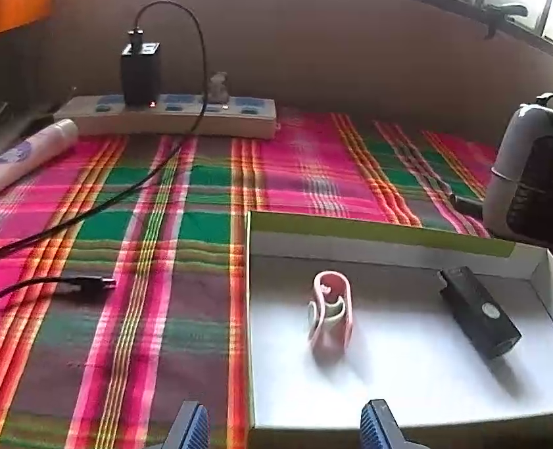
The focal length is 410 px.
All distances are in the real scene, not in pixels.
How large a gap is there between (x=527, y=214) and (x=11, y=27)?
0.57m

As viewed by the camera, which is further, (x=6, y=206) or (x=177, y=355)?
(x=6, y=206)

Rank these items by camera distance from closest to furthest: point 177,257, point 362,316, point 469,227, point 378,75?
point 362,316
point 177,257
point 469,227
point 378,75

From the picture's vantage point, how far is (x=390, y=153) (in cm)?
47.0

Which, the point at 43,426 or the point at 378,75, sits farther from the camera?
the point at 378,75

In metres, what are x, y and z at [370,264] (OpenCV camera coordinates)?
(0.065, 0.027, 0.276)

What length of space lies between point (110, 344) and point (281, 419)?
0.321ft

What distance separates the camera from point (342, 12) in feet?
1.74

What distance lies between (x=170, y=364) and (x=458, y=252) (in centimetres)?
21.1

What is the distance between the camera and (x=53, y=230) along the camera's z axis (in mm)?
264

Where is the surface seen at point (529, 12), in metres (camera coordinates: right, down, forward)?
(0.435, -0.408, 0.550)

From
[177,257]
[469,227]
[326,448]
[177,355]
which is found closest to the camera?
[326,448]

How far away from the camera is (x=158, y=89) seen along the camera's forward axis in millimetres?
444

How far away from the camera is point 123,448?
0.15m

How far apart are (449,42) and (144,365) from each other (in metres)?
0.62

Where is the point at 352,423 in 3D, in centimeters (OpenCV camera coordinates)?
(3.6, 9.4, 17.4)

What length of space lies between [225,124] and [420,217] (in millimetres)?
224

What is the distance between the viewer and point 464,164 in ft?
1.63

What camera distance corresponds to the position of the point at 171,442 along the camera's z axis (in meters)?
0.09

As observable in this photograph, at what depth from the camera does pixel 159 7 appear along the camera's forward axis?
0.50m

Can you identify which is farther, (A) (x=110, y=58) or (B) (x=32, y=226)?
(A) (x=110, y=58)

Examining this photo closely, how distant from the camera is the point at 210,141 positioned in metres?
0.42

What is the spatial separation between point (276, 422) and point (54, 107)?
20.58 inches
